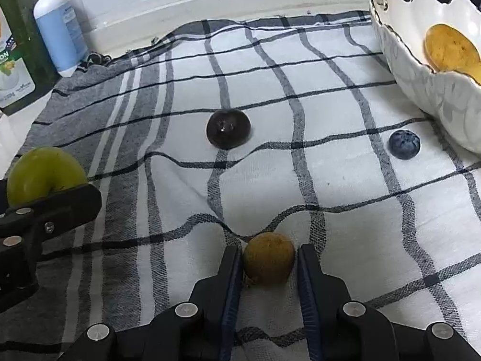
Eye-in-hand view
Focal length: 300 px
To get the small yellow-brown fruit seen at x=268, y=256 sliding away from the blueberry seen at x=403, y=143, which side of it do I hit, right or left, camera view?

right

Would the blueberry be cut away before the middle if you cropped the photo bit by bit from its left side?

no

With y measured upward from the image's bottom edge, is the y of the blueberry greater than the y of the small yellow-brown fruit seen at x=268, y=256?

yes

